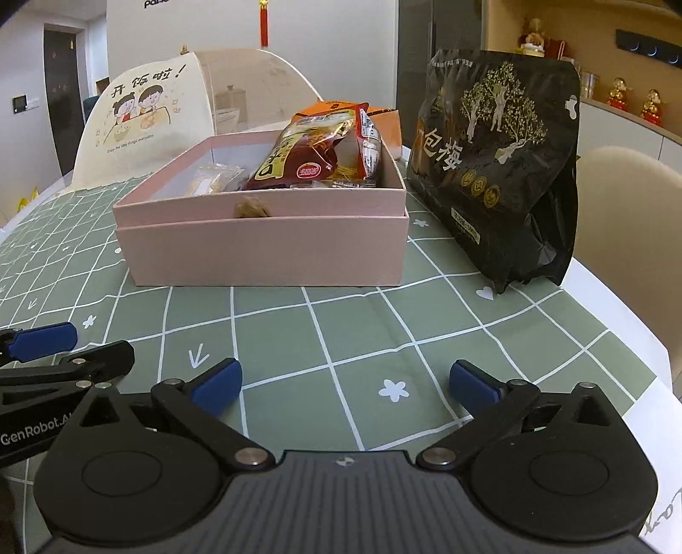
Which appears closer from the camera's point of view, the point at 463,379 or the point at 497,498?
the point at 497,498

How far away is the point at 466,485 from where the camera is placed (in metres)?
0.048

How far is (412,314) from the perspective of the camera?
18.6 cm

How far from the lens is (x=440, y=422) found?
0.426 ft

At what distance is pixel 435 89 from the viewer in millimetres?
279

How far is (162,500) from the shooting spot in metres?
0.038

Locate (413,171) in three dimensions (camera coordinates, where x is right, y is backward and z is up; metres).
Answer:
(0.076, -0.340, 0.133)

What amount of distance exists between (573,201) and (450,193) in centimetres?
10.8

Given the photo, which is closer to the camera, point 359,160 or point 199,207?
point 199,207

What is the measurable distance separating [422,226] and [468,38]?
4.686 feet

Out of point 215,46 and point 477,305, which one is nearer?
point 477,305

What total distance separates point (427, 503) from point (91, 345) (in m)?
0.215

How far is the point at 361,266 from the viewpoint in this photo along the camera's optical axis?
19.7 centimetres

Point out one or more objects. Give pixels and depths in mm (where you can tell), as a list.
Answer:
- beige chair (630,204)
- pink box (264,252): 189 mm
- large black plum bag (498,166): 190 mm
- cream mesh food cover (170,114)
- red snack bag (320,149): 254 mm

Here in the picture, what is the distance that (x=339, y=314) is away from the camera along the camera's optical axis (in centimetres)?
18.6

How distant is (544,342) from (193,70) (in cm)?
65.8

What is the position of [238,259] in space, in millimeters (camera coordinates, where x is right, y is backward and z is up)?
(-69, -193, 18)

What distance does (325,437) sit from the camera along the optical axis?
0.411 feet
